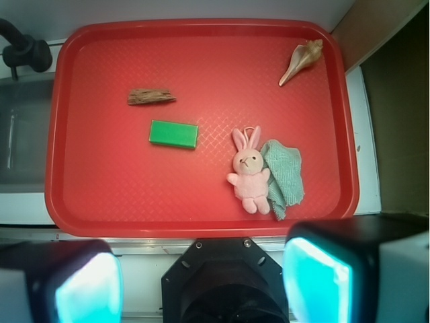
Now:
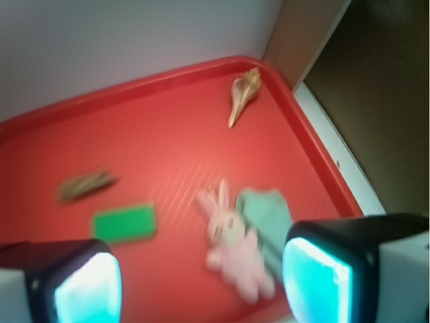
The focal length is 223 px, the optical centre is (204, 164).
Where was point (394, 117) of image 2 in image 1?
[418, 123]
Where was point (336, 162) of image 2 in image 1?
[357, 146]
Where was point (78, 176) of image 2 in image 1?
[147, 88]
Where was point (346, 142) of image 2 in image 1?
[373, 133]
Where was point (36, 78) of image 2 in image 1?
out of view
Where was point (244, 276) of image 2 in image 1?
[249, 199]
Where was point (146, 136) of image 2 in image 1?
[208, 71]
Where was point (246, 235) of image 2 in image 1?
[261, 170]
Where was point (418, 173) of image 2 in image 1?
[418, 176]
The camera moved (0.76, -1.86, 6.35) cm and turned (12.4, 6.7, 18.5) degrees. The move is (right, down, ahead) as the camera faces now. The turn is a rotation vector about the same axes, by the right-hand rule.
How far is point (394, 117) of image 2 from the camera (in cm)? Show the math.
Match in image 1: (418, 123)
Lens distortion: too large to triangulate
Estimated depth ~ 21.6 cm
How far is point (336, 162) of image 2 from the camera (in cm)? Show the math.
Match in image 1: (357, 146)
Lens distortion: too large to triangulate
Estimated depth ~ 28.4 cm
